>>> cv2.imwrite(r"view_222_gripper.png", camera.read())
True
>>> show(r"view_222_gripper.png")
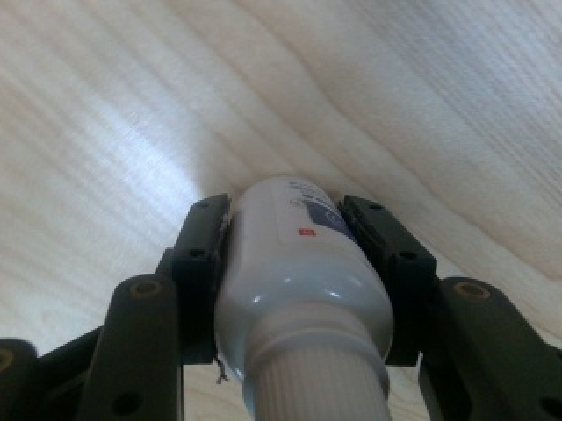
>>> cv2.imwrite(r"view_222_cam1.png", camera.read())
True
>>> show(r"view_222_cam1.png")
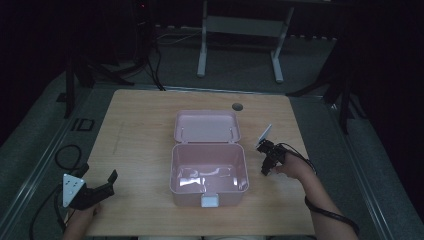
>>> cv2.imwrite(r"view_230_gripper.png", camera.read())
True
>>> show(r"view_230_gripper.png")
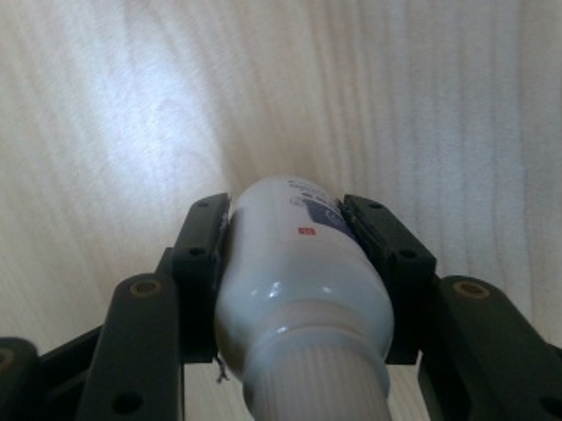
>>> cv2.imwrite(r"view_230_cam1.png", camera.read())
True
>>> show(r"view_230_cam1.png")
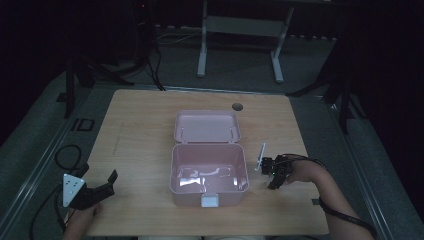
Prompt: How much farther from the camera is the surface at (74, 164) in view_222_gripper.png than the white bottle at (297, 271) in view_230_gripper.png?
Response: 3.9 cm.

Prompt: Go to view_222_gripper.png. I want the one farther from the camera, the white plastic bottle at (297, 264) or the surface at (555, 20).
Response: The surface at (555, 20).

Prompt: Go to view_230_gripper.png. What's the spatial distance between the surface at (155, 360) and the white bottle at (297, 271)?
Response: 2.7 cm.

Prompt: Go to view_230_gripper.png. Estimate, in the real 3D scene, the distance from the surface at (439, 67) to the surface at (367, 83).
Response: 2.0 cm.

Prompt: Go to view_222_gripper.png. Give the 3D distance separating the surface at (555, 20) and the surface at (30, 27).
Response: 13.2 cm.

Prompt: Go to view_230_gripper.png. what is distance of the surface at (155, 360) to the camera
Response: 5.3 cm.

